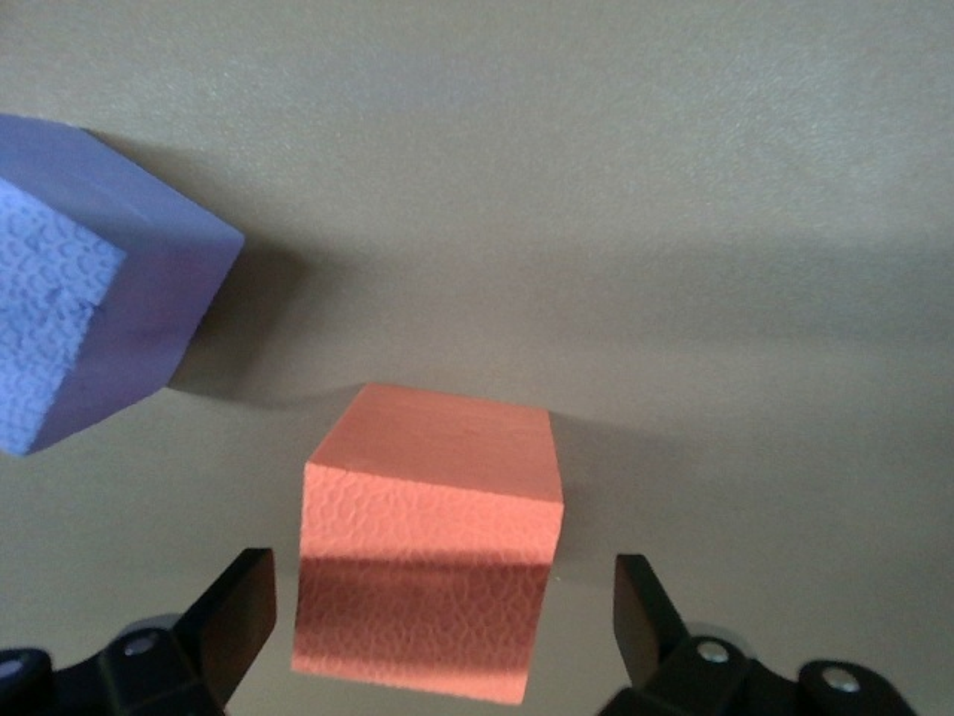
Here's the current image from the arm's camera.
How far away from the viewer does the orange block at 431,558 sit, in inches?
~5.2in.
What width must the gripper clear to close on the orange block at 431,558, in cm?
~5.8cm.
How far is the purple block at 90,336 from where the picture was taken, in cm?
~12.6cm.
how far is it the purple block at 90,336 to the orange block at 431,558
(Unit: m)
~0.091m.
